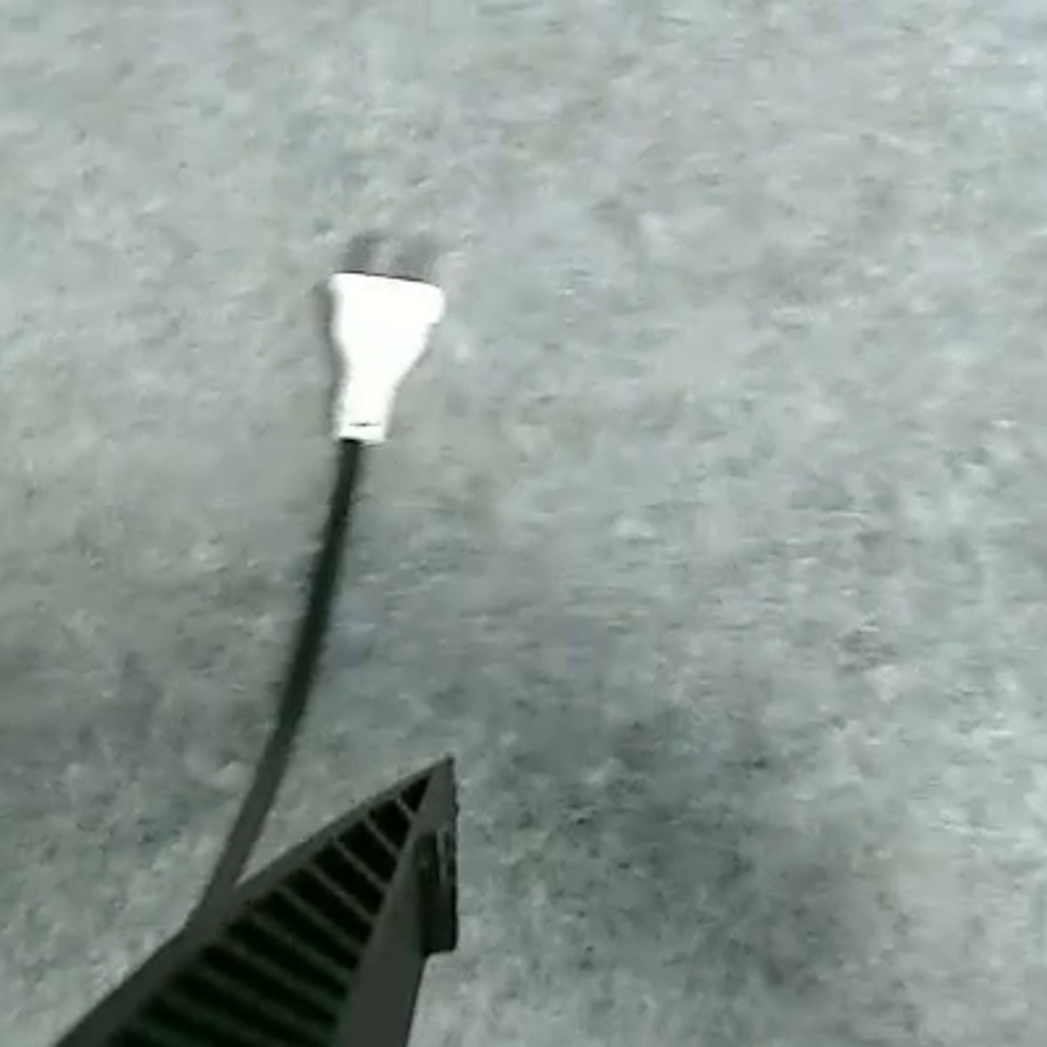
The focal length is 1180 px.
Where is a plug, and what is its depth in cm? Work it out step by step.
Position in the image: (380, 351)
Edge pixels: (386, 277), (386, 430)
Size in pixels = 430 - 277 = 153 px
Physical size ≈ 3.5 cm
Depth = focal length × physical size / size in pixels = 1180 × 3.5 / 153 = 27.0 cm
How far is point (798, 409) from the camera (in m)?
0.274
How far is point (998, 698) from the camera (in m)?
0.250
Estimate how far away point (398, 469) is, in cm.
27.6
